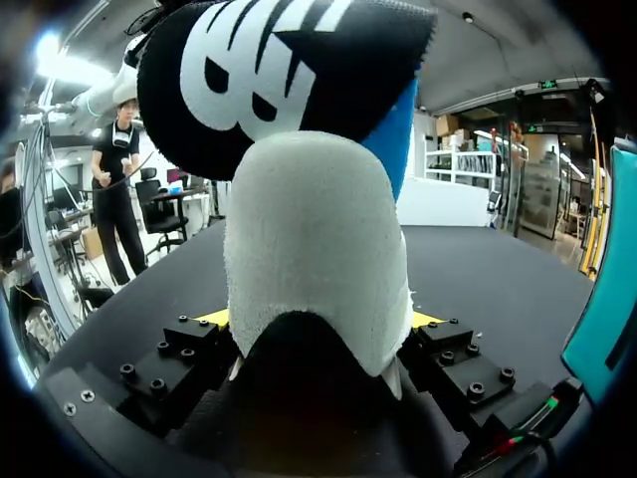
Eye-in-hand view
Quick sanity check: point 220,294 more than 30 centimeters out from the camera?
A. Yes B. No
B. No
